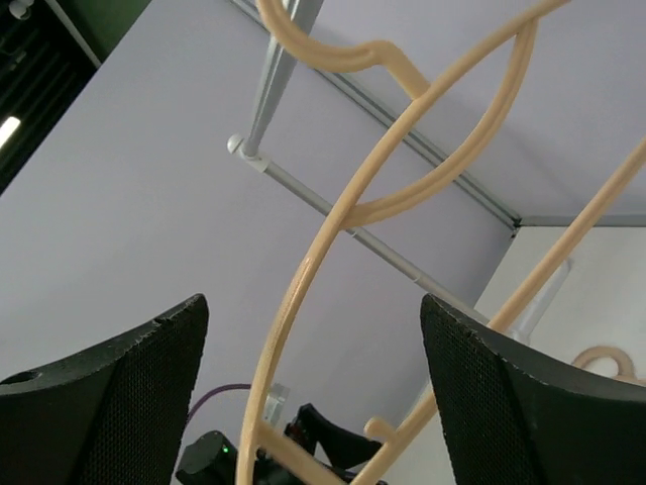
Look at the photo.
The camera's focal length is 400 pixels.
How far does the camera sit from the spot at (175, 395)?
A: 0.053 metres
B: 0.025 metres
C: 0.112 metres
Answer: C
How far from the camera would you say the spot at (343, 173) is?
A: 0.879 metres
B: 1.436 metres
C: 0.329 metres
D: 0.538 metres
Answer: A
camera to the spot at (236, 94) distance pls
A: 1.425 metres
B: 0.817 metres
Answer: B
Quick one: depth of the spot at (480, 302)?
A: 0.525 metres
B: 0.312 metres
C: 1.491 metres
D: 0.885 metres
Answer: D
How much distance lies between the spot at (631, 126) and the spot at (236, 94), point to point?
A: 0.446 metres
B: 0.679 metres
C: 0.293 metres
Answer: B
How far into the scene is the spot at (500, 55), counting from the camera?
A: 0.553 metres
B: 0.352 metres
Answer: A
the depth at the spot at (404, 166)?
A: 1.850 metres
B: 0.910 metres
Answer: B
